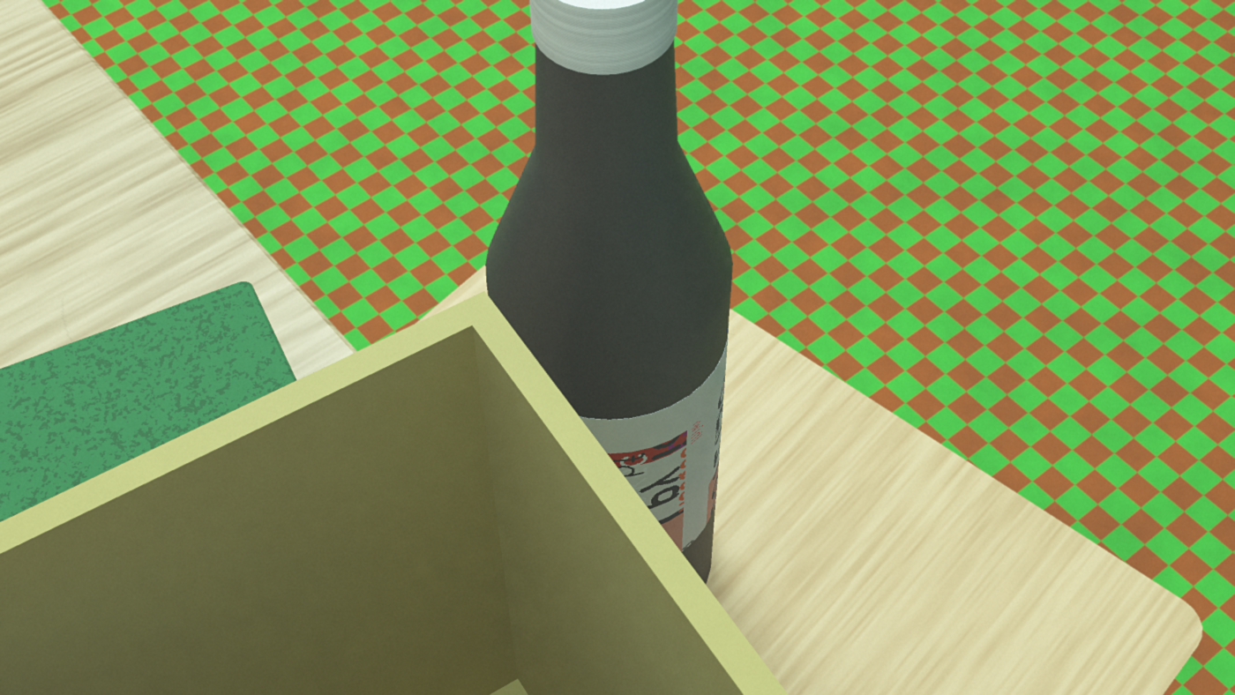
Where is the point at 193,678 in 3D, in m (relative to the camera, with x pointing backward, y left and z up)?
(-0.380, 0.099, -0.077)

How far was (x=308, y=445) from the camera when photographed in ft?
1.123

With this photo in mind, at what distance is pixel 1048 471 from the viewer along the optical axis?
1.377 metres

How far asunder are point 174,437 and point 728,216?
1.105 meters

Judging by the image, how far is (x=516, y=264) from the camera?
37.7 centimetres

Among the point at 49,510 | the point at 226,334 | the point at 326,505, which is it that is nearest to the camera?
the point at 49,510

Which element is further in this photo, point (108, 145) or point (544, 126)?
point (108, 145)

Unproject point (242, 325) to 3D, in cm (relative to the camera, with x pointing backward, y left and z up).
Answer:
(-51.2, 11.7, 0.7)

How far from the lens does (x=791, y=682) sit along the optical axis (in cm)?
47.9

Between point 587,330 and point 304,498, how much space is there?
0.074m

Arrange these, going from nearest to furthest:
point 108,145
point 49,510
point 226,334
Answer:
point 49,510
point 226,334
point 108,145

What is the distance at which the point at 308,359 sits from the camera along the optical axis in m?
0.553

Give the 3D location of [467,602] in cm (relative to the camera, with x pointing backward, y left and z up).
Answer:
(-42.8, 3.9, -6.7)

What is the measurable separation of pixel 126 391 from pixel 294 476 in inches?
6.71

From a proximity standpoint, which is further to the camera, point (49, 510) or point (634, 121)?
point (634, 121)

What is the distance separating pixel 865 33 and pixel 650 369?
1389 millimetres

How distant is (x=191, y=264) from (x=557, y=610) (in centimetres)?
24.8

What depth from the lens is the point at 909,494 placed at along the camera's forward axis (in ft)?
1.699

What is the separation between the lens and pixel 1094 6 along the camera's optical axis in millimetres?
1731

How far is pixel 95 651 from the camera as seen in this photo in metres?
0.351

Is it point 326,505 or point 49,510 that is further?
point 326,505

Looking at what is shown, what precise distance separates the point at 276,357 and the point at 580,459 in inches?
8.10

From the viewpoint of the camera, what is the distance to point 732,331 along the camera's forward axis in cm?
55.8
